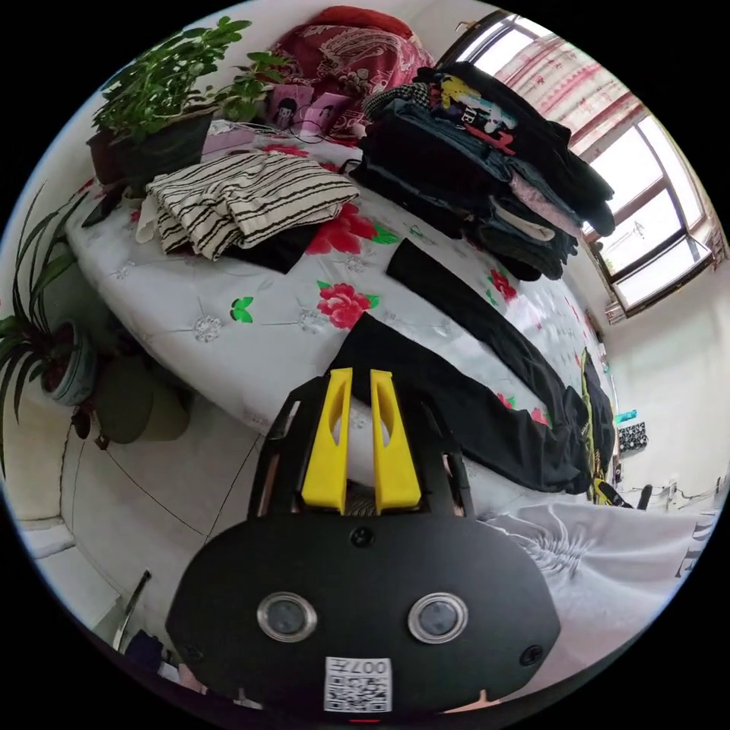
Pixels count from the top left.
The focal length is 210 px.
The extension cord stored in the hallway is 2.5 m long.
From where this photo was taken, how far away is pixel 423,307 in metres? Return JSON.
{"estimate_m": 0.292}
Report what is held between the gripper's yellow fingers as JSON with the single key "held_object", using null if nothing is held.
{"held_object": null}
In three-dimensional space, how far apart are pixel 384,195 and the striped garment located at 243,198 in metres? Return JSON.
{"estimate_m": 0.327}
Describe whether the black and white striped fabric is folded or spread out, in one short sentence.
The striped fabric is folded.
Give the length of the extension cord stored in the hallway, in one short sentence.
The extension cord is 2.5 m long.
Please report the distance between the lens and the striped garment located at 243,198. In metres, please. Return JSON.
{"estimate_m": 0.156}
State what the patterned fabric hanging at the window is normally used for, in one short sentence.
It is a curtain, used to block light and give privacy.
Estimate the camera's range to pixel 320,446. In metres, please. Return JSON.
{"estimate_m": 0.076}
